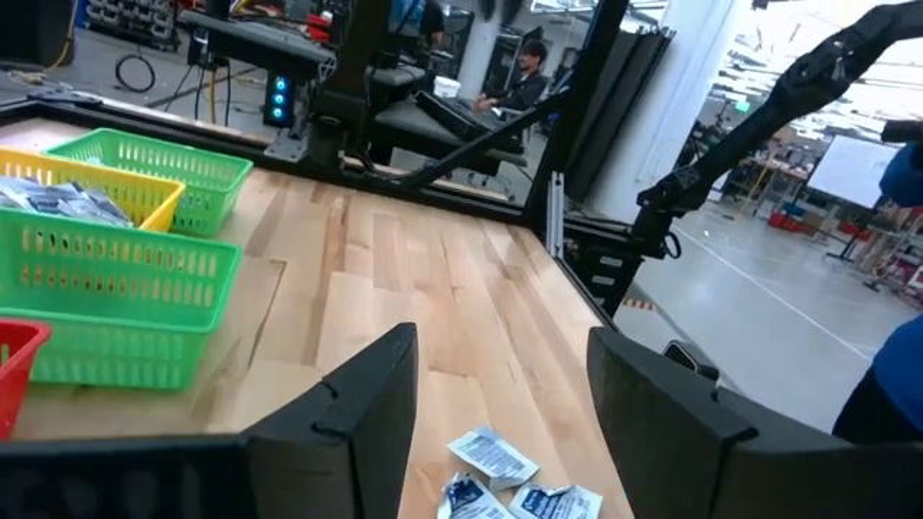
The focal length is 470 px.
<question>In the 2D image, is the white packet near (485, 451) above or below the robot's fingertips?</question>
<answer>Below.</answer>
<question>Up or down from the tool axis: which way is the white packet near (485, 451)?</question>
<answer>Down.</answer>
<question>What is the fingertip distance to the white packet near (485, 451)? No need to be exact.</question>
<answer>About 232 millimetres.</answer>
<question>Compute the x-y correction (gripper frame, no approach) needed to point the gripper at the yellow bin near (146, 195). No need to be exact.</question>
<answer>Left by 302 millimetres and down by 30 millimetres.</answer>
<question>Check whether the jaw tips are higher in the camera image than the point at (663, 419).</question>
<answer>Yes.</answer>
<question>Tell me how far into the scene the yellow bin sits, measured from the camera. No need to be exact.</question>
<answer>About 421 millimetres.</answer>
